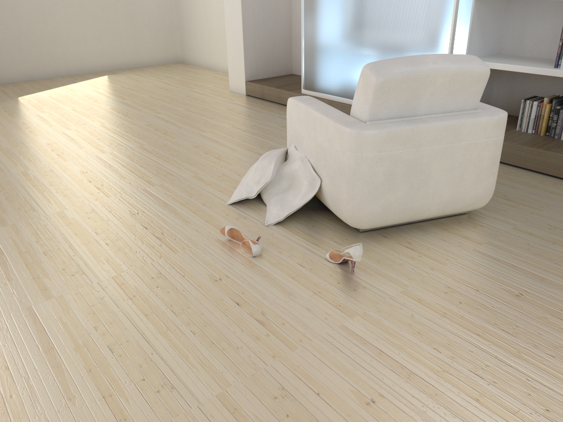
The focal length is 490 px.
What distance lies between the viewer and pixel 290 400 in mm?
1527

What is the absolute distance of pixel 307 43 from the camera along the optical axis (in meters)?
4.69

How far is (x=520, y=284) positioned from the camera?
6.81 ft

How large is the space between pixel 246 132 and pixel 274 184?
5.16 ft

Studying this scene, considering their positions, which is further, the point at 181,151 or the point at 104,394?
the point at 181,151

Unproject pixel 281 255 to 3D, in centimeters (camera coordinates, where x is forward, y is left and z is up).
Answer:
(234, 0, -22)

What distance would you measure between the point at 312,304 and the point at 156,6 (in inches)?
280

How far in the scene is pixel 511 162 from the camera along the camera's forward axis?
11.1 feet

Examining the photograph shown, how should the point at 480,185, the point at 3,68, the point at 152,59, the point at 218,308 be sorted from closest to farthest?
the point at 218,308 < the point at 480,185 < the point at 3,68 < the point at 152,59

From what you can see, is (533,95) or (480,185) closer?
(480,185)

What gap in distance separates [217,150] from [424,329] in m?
2.45

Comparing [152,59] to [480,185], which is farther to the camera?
[152,59]

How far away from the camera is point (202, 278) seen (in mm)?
2170

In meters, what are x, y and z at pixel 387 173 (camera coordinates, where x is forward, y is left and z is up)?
(2.31, -0.50, 0.18)

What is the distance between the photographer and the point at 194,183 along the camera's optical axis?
3.22 m

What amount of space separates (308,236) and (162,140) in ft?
6.92

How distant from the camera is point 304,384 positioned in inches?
62.5

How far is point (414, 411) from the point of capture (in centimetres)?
148

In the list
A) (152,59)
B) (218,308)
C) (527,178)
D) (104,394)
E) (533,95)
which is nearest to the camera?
(104,394)

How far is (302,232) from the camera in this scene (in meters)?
2.56

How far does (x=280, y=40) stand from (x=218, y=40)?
68.8 inches

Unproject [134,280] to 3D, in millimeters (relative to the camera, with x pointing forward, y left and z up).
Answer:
(2170, 652, -310)

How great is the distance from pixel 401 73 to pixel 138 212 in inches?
64.0
